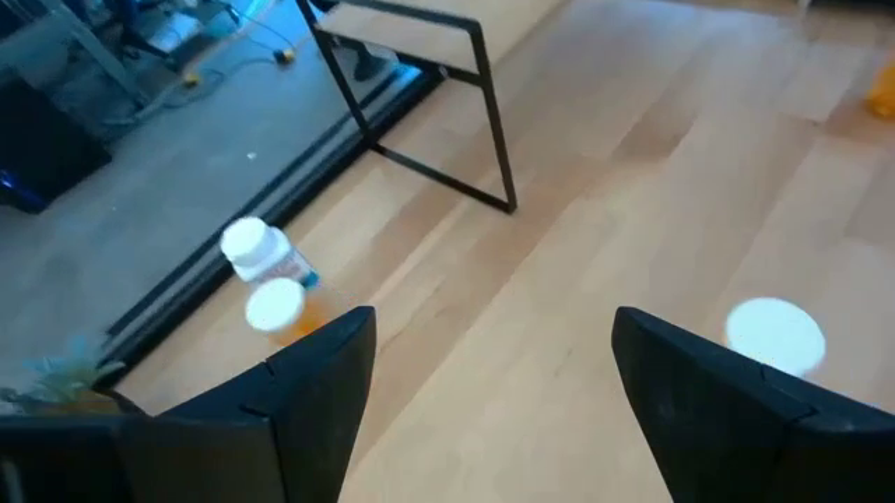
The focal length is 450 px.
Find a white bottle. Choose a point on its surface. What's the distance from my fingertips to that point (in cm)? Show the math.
Where the fingertips would meet: pixel (493, 334), depth ≈ 11.0 cm
White bottle: pixel (266, 259), depth ≈ 37.2 cm
Forward = object depth - fingertip depth = 37.2 - 11.0 = 26.2 cm
Right of the fingertips ≈ -16.3 cm
Down from the fingertips ≈ -1.6 cm
Straight-line distance = sqrt(forward^2 + right^2 + down^2) = sqrt(26.2^2 + (-16.3)^2 + (-1.6)^2) = 30.9 cm
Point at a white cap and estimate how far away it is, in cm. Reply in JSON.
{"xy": [274, 306], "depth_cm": 34.0}
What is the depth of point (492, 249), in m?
0.403
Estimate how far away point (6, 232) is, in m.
2.213
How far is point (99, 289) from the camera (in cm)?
179.4
